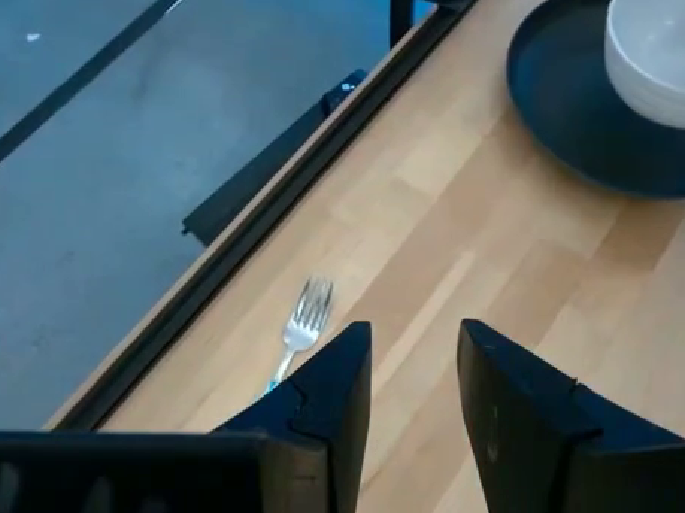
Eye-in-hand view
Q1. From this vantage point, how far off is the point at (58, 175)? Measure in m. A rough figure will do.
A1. 1.44

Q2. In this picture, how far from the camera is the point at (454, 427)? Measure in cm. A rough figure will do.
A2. 36

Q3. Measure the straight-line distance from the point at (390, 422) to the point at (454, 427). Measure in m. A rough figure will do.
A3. 0.05

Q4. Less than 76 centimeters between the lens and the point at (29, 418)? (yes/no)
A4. No

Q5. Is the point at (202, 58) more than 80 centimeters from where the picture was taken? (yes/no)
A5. Yes

